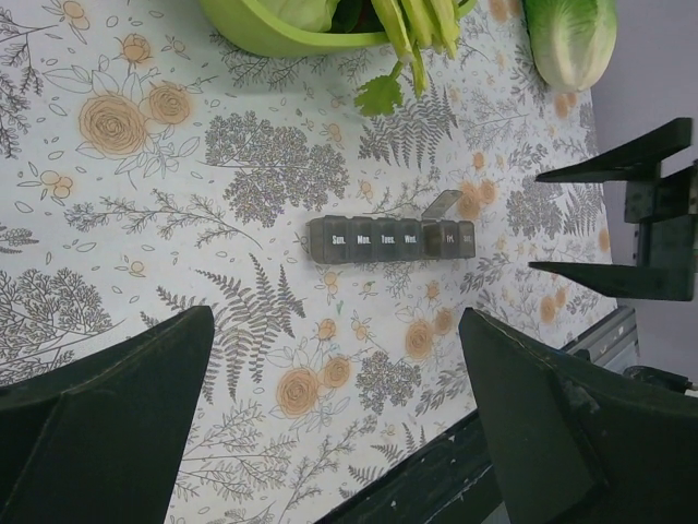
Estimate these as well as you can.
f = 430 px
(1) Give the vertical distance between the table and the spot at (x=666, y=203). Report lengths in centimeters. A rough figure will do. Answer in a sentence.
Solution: Relative to the table, the height of the spot at (x=666, y=203) is 19 centimetres.
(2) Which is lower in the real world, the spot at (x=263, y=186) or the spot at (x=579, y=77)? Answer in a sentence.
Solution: Of the spot at (x=263, y=186) and the spot at (x=579, y=77), the spot at (x=263, y=186) is lower.
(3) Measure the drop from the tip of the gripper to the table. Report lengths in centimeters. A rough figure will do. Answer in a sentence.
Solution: The fingertips are 18 centimetres off the table.
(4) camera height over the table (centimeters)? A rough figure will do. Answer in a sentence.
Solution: The lens's height over the table is 31 centimetres.
